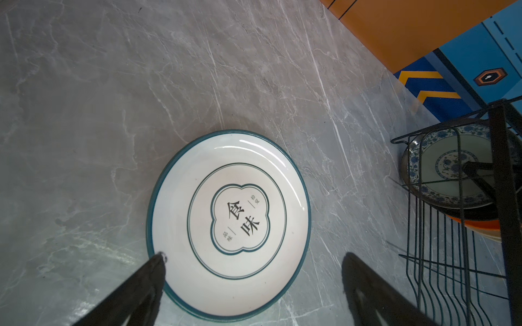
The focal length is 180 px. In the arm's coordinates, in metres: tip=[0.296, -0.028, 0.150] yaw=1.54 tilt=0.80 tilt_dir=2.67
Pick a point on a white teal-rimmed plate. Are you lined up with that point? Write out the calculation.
White teal-rimmed plate: at (229, 219)
Spot straight below the gripper: (209, 236)
Gap right in the image ≈ 0.020 m
Gap up in the image ≈ 0.016 m
Image right, in the arm's axes = (cos(yaw), sin(yaw)) = (cos(1.54), sin(1.54)) = (0.031, 1.000)
Image up, in the arm's axes = (-sin(yaw), cos(yaw)) = (-1.000, 0.031)
Move = gap right × image right + gap up × image up = 0.020 × (0.031, 1.000) + 0.016 × (-1.000, 0.031) = (-0.015, 0.020) m
New position = tip + move = (0.296, -0.028) + (-0.015, 0.020) = (0.281, -0.008) m
Distance to move = √((-0.015)² + 0.020²) = 0.025 m
Lined up (within 0.02 m)? 0.025 ≥ 0.02, so no
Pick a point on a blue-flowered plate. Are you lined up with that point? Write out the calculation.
Blue-flowered plate: at (439, 159)
Spot straight below the gripper: (209, 236)
Gap right in the image ≈ 0.418 m
Gap up in the image ≈ 0.110 m
Image right, in the arm's axes = (cos(yaw), sin(yaw)) = (cos(1.54), sin(1.54)) = (0.031, 1.000)
Image up, in the arm's axes = (-sin(yaw), cos(yaw)) = (-1.000, 0.031)
Move = gap right × image right + gap up × image up = 0.418 × (0.031, 1.000) + 0.110 × (-1.000, 0.031) = (-0.097, 0.421) m
New position = tip + move = (0.296, -0.028) + (-0.097, 0.421) = (0.199, 0.393) m
Distance to move = √((-0.097)² + 0.421²) = 0.432 m
Lined up (within 0.02 m)? 0.432 ≥ 0.02, so no
